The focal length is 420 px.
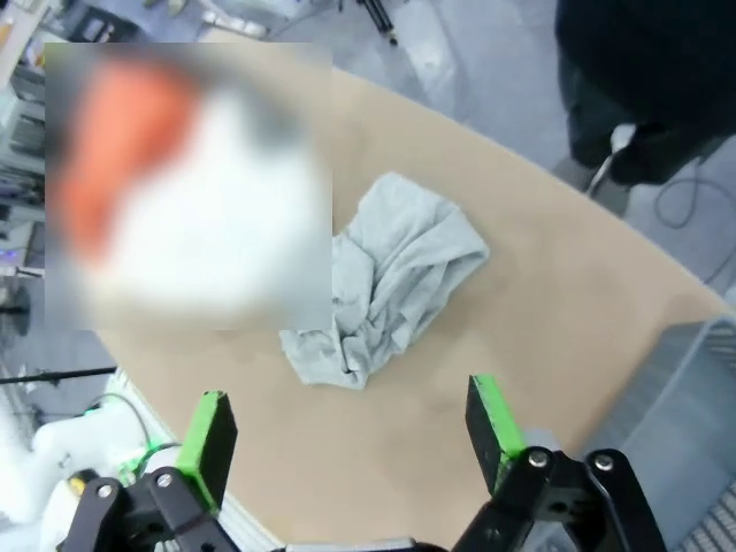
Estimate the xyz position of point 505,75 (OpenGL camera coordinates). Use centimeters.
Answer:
(47.4, 73.5, -126.9)

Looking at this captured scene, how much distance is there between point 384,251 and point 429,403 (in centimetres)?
17.7

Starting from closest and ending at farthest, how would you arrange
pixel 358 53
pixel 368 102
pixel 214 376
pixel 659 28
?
pixel 659 28
pixel 368 102
pixel 214 376
pixel 358 53

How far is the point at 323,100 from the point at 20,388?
133.13 inches

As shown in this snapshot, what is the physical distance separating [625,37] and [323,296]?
46.8 centimetres

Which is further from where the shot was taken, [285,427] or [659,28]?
[285,427]

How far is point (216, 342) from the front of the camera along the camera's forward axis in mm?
566

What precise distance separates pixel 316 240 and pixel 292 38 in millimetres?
1545

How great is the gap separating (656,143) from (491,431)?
69.7 cm

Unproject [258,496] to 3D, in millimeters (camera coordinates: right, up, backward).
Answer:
(-158, -300, -537)

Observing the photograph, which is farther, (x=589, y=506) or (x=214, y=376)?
(x=214, y=376)

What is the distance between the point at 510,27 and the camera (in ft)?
4.137

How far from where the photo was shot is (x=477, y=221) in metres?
0.446

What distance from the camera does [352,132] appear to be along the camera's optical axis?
504mm

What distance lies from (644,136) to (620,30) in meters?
0.295

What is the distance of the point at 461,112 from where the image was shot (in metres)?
1.320

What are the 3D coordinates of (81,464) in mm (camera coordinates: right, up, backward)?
(-576, -353, -644)

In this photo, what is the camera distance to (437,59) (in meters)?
1.355

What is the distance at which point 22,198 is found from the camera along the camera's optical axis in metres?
1.770

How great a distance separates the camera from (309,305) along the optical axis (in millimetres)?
470

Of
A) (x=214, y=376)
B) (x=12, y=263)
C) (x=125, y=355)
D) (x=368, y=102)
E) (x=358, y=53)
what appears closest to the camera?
(x=368, y=102)

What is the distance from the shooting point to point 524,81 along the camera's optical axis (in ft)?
4.079
